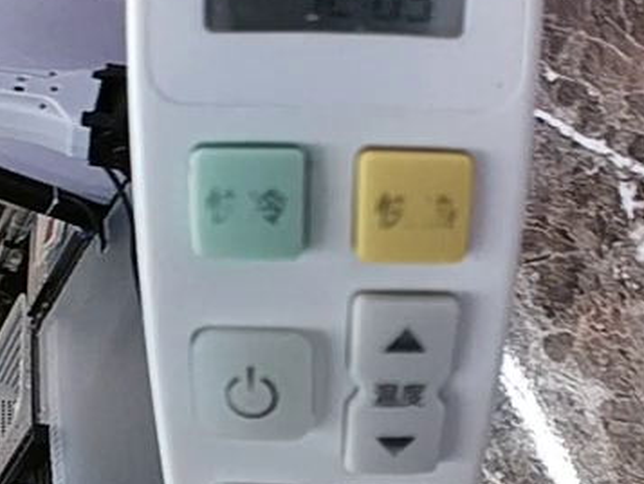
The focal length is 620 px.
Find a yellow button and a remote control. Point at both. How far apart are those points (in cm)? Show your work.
Yellow button: at (414, 194), depth ≈ 5.1 cm
Remote control: at (334, 0), depth ≈ 4.6 cm
Difference in the image plane ≈ 1.6 cm
Depth difference = 5.1 - 4.6 = 0.5 cm
Straight-line distance = sqrt(difference in the image plane^2 + depth difference^2) = sqrt(1.6^2 + 0.5^2) = 1.7 cm
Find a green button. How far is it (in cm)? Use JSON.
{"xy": [249, 190], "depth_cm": 5.1}
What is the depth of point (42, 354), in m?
0.88
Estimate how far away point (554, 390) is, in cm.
28.3
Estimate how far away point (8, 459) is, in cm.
89.8
